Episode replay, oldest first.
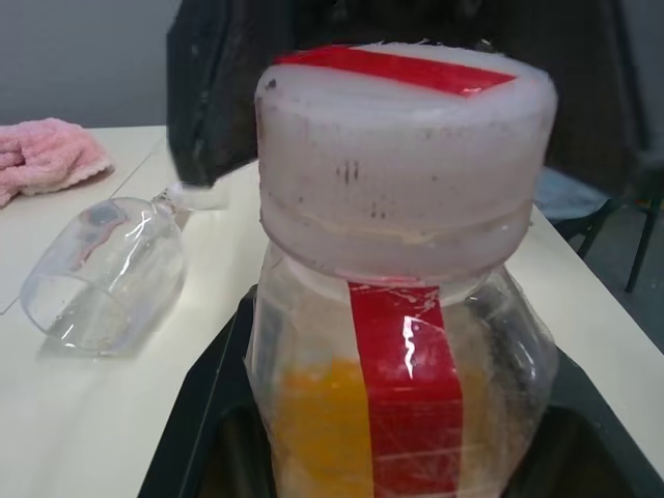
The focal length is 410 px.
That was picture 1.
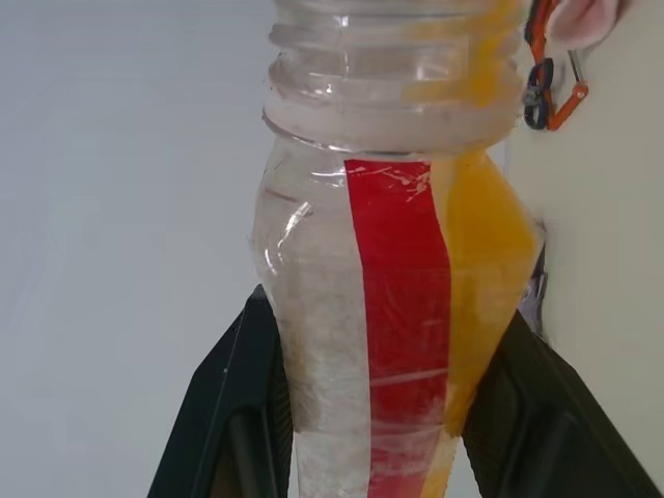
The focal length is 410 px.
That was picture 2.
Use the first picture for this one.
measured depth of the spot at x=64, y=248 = 232mm
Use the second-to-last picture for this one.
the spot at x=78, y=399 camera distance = 215mm
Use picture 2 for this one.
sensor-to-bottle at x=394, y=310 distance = 59mm
